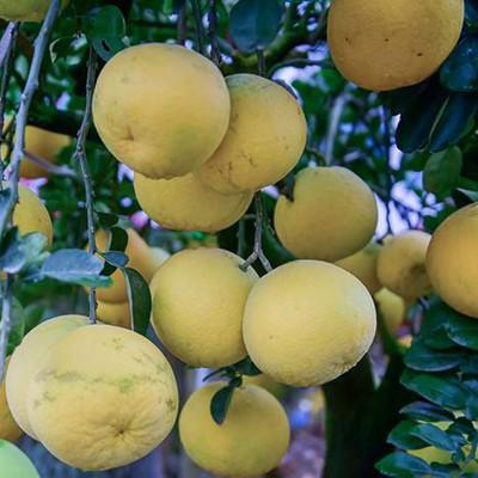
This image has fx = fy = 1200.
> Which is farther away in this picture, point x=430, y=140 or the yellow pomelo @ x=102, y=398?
Point x=430, y=140 sits farther back.
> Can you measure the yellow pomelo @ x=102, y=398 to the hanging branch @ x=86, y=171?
Roughly 0.9 feet in a straight line.
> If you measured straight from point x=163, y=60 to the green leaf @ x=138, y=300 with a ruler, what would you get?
Roughly 0.9 feet in a straight line.
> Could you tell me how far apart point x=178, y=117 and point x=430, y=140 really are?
Looks like 1.5 feet.
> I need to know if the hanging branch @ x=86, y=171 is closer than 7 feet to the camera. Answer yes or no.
Yes
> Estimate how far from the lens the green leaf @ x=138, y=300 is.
Somewhere near 4.4 feet.
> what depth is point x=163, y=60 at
It's roughly 4.0 feet from the lens.
